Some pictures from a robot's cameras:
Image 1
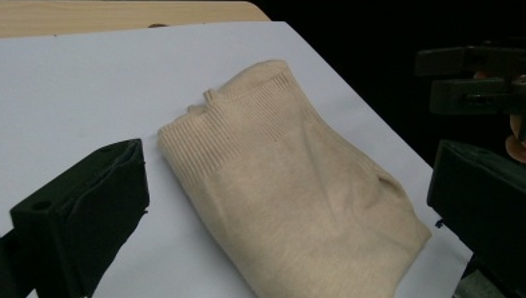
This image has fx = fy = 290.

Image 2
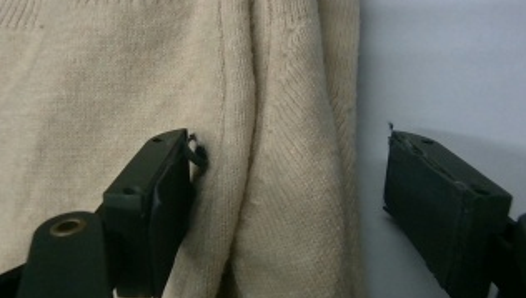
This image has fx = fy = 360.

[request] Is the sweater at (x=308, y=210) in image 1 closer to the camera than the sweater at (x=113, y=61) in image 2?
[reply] Nope
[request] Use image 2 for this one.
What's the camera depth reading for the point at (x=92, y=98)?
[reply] About 117 millimeters
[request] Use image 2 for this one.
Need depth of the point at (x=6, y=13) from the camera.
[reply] About 144 millimeters
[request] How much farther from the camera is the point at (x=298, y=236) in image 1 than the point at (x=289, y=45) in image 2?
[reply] 145 millimeters
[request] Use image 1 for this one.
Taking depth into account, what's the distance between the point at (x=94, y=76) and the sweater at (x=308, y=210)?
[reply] About 270 millimeters
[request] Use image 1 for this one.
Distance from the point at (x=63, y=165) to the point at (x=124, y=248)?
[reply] About 92 millimeters
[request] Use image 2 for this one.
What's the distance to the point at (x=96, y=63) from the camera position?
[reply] About 115 millimeters
